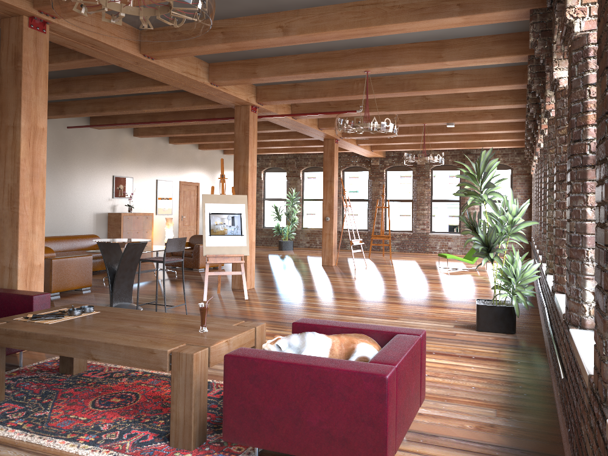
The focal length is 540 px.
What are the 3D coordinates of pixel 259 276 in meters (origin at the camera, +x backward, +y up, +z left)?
(-10.94, -0.97, 0.90)

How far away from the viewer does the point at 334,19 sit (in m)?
5.26

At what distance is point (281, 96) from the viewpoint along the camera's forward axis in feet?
28.5

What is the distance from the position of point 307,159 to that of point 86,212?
829 centimetres

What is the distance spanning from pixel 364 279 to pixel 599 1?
8796 millimetres

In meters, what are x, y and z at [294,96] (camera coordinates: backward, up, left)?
(-8.60, 2.12, 0.15)

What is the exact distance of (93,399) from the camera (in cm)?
376

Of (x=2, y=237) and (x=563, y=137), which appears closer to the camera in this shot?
(x=563, y=137)

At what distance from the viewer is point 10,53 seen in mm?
4903

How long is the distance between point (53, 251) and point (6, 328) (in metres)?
5.13

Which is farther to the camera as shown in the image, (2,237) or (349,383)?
(2,237)

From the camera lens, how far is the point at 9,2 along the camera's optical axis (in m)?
4.57

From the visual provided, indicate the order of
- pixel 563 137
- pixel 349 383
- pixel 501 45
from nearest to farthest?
pixel 349 383
pixel 563 137
pixel 501 45

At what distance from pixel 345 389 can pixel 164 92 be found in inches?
318

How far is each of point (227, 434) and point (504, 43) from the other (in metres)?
5.25

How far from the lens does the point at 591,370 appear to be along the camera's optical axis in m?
2.30

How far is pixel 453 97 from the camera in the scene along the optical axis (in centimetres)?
909

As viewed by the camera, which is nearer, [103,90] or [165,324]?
[165,324]

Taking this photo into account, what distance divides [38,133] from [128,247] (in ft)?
6.96

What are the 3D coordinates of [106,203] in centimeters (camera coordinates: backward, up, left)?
(-1266, 59, 464)

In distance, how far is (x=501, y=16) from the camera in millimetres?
4793

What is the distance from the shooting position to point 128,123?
1087cm

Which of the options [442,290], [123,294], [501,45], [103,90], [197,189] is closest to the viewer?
[501,45]
